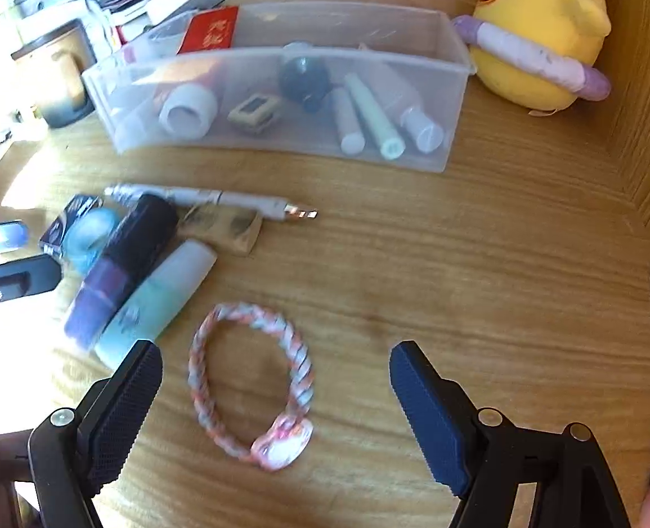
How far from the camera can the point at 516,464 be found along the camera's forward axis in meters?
0.06

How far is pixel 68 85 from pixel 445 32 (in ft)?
1.12

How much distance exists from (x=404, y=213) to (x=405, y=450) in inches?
4.79

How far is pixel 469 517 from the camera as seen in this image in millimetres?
46

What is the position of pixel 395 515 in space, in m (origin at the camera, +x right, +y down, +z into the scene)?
(0.029, 0.088, 0.098)

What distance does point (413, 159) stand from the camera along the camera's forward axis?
0.673 ft

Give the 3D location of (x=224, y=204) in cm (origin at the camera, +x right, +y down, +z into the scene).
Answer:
(-5.3, -3.2, 17.9)

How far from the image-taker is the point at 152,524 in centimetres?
9.1

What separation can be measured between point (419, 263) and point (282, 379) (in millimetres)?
85

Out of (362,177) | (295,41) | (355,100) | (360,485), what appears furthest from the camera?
(295,41)

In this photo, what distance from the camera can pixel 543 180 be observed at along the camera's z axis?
20.7 cm

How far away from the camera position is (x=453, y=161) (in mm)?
217

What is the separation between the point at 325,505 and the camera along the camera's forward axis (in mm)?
101

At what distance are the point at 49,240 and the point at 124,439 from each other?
0.17 m

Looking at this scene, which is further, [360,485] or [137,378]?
[360,485]

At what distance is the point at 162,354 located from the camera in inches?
5.41

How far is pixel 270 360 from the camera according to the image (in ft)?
0.45

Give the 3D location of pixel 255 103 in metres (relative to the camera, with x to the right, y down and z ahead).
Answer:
(-0.040, -0.098, 0.194)

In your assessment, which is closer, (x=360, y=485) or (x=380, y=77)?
(x=360, y=485)

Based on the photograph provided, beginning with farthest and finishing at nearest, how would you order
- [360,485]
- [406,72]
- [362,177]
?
[362,177] > [406,72] > [360,485]

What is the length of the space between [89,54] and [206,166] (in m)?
0.25

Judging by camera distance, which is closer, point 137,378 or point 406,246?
point 137,378
